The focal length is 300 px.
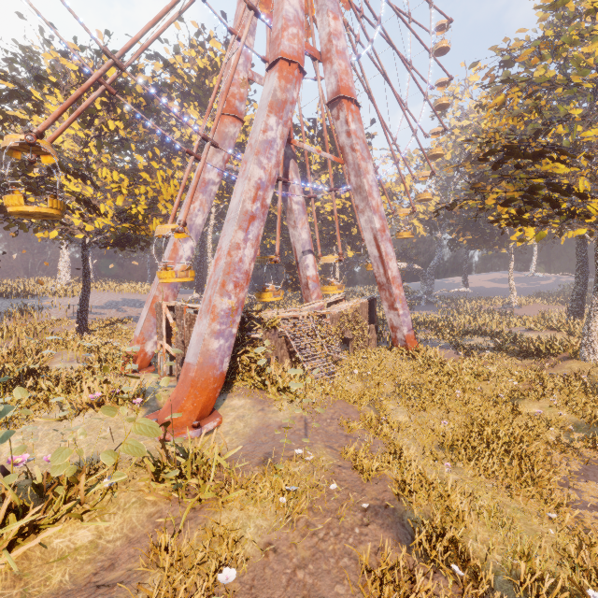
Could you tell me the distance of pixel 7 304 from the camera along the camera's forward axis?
104 ft

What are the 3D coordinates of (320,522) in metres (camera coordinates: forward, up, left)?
(6.00, -4.49, -0.42)

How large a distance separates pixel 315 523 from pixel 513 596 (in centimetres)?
327

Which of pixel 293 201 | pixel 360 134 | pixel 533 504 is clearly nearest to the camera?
pixel 533 504

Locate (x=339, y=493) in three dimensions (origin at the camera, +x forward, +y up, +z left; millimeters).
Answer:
(6840, -4457, -930)

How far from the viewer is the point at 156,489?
22.9 ft

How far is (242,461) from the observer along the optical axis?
752 centimetres

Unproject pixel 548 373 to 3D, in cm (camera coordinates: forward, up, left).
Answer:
(1545, -384, -1291)

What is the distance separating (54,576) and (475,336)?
98.1 ft

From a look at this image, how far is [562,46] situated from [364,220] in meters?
11.3

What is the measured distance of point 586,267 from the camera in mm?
27469

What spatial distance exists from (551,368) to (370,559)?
16.3 meters

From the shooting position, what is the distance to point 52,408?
11039 millimetres

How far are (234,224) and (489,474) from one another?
1153 centimetres

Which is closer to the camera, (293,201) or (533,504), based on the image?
(533,504)

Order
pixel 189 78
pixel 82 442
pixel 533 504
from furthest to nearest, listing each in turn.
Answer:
pixel 189 78, pixel 82 442, pixel 533 504

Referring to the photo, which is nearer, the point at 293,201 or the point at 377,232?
the point at 377,232

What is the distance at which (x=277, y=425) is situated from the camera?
1050cm

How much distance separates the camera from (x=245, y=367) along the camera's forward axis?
14.4 meters

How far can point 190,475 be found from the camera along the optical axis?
698cm

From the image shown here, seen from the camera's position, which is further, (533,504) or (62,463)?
(533,504)

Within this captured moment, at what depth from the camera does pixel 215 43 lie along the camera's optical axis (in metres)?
39.9

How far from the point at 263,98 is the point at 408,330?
1548 centimetres
